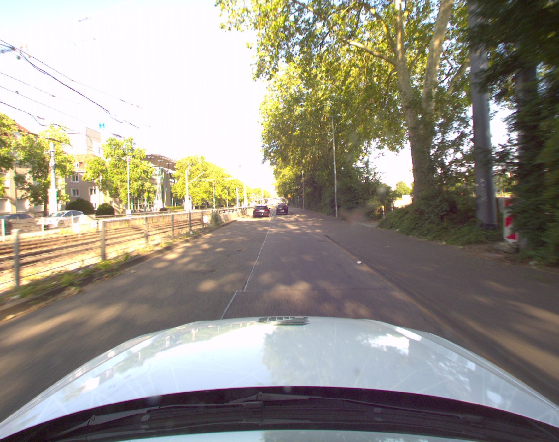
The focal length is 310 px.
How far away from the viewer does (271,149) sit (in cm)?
3397

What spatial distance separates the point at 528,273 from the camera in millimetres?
5318

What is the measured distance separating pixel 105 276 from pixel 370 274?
18.7 feet

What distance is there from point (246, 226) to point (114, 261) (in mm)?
13736

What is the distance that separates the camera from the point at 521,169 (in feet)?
20.2

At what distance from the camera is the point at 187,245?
11.7m

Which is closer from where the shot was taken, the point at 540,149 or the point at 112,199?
the point at 540,149

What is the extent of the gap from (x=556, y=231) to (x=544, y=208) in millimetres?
770

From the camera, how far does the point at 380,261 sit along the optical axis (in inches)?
296

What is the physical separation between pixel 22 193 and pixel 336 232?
51.9m

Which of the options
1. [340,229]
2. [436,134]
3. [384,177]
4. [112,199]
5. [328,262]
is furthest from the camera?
[112,199]

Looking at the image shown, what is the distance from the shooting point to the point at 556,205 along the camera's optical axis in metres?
4.61

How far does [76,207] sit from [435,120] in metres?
58.0

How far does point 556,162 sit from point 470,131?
4.97 metres

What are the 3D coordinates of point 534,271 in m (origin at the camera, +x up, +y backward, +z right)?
(-0.88, -5.56, 4.58)

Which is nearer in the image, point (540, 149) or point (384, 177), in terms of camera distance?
point (540, 149)

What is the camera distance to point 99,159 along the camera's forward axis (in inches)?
2354

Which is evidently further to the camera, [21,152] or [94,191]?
[94,191]

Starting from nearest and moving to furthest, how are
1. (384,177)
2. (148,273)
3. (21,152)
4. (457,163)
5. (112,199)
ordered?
(148,273)
(457,163)
(384,177)
(21,152)
(112,199)

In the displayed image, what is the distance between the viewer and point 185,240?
498 inches

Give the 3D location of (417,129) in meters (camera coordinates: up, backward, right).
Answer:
(3.53, -11.76, 5.41)

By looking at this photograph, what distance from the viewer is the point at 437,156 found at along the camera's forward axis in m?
9.16

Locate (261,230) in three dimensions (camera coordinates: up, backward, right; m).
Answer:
(-0.54, -18.33, -1.09)
